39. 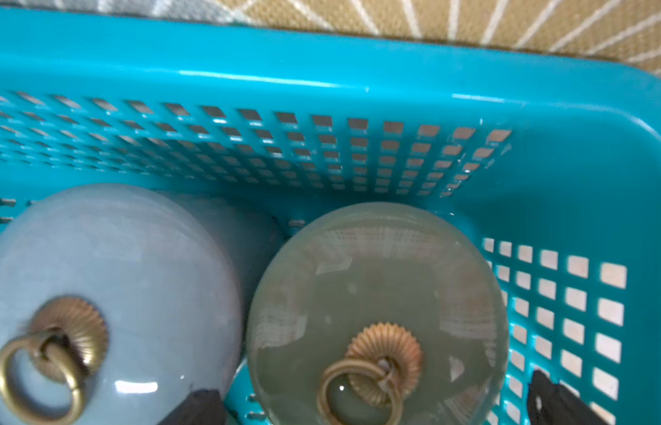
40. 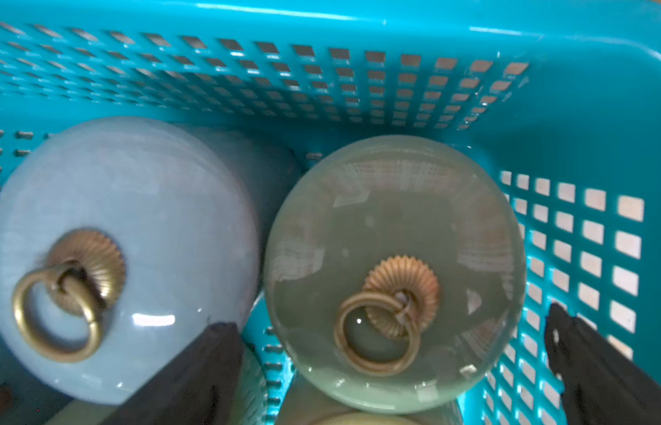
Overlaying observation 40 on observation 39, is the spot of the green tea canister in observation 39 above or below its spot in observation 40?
below
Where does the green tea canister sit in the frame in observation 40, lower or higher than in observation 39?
higher
